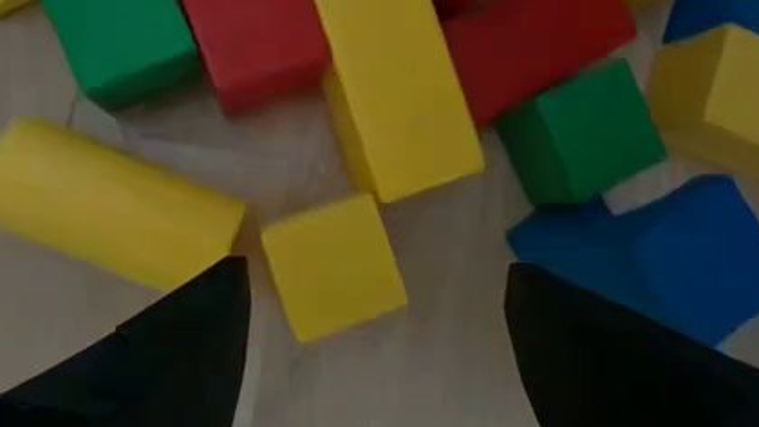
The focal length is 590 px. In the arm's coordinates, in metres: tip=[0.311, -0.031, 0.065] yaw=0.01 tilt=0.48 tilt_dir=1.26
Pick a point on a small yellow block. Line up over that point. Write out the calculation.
Small yellow block: pixel (331, 266)
Spot straight below the gripper: (342, 273)
Offset right in the picture ≈ -0.003 m
Offset up in the picture ≈ 0.001 m
Picture right, in the arm's axes = (cos(yaw), sin(yaw)) = (cos(0.01), sin(0.01)) = (1.000, 0.010)
Picture up, in the arm's axes = (-sin(yaw), cos(yaw)) = (-0.010, 1.000)
Move = offset right × picture right + offset up × picture up = -0.003 × (1.000, 0.010) + 0.001 × (-0.010, 1.000) = (-0.003, 0.001) m
Goal = tip + move = (0.311, -0.031) + (-0.003, 0.001) = (0.308, -0.030) m
Distance to move = √((-0.003)² + 0.001²) = 0.003 m
Lined up to begin with (within 0.02 m)? 0.003 < 0.02, so yes
